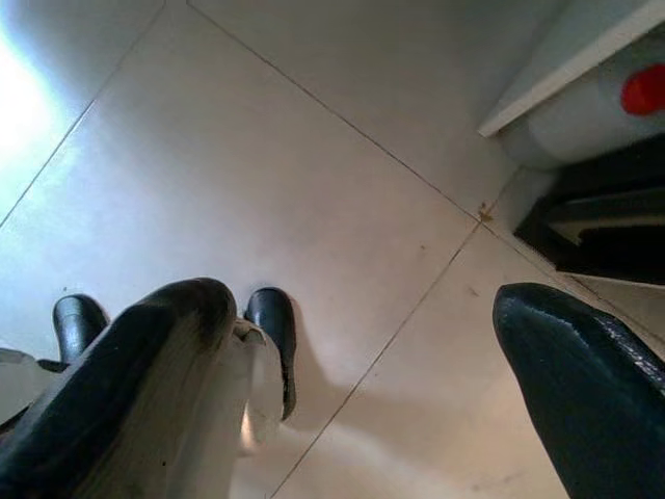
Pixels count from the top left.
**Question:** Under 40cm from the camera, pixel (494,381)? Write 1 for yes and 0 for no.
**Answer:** 0

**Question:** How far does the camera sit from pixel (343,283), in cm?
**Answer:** 62.8cm.

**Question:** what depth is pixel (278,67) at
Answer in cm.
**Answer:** Roughly 61.4cm.

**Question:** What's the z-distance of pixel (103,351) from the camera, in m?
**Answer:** Approximately 0.064m.

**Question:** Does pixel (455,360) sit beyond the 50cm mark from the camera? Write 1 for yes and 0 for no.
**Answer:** 1

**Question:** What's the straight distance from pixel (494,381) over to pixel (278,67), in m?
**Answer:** About 0.559m, straight-line.

